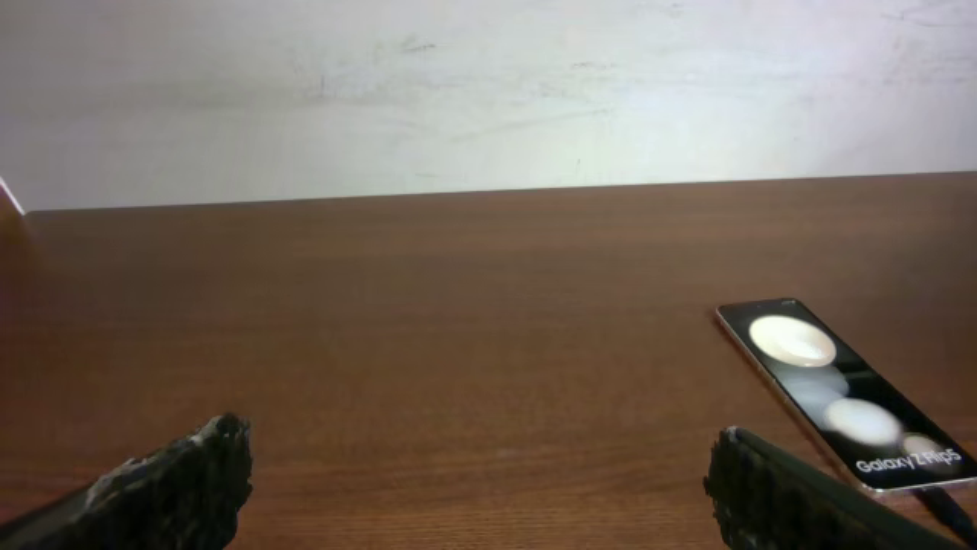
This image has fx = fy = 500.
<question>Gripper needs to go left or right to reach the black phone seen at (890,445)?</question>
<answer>Right for the black phone.</answer>
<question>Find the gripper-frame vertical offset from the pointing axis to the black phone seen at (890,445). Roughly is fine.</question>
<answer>You'd move 140 millimeters down.</answer>
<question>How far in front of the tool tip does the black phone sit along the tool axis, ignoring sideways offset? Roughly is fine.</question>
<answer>About 141 millimeters, forward only.</answer>
